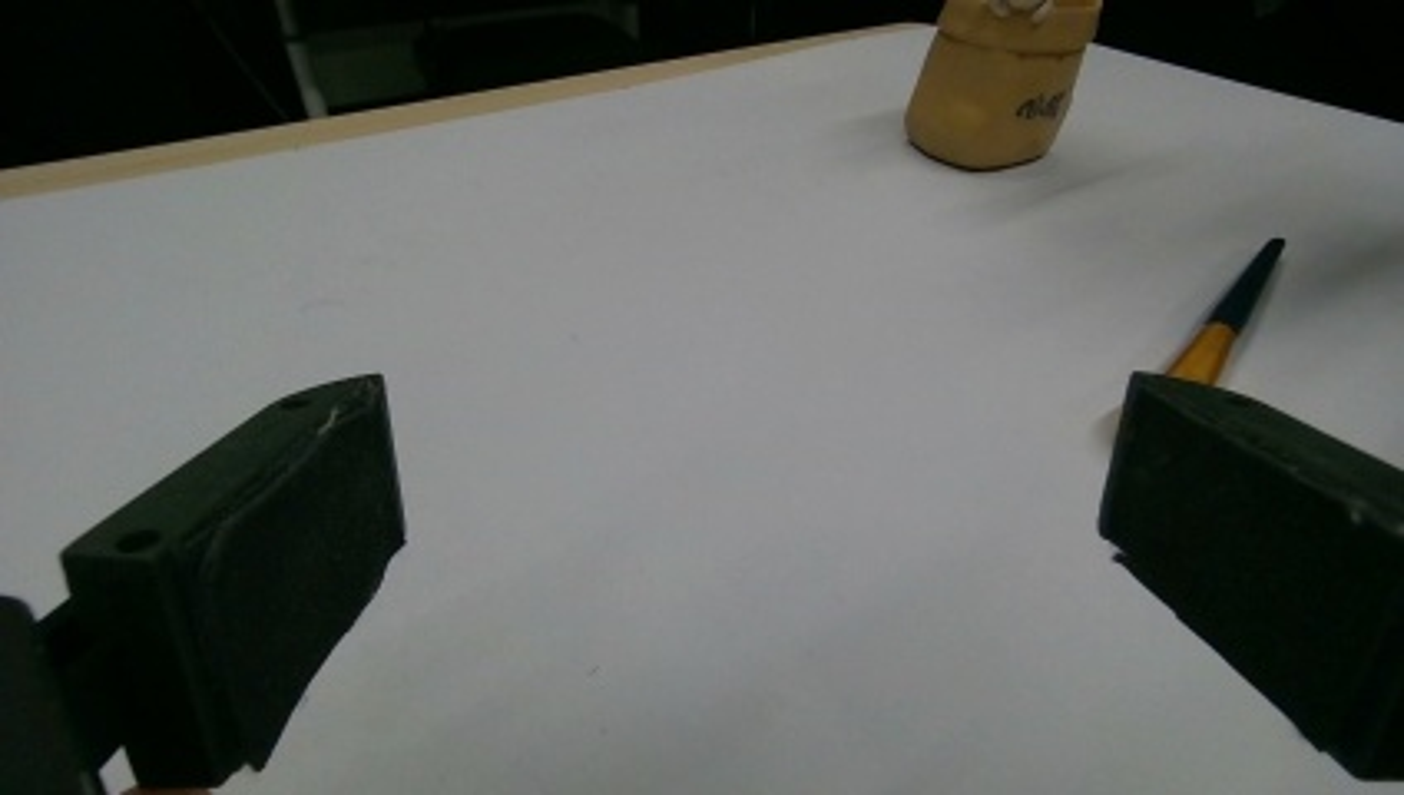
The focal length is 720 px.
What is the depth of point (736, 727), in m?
0.153
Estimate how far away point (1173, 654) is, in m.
0.170
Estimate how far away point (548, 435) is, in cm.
21.9
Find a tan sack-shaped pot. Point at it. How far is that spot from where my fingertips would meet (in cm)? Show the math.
Where the fingertips would meet: at (763, 445), depth ≈ 11.4 cm
Tan sack-shaped pot: at (991, 97), depth ≈ 35.7 cm
Forward = object depth − fingertip depth = 35.7 − 11.4 = 24.3 cm
Right of the fingertips ≈ 13.5 cm
Down from the fingertips ≈ -15.8 cm
Total distance = √(forward² + right² + down²) = √(24.3² + 13.5² + (-15.8)²) = 32.0 cm
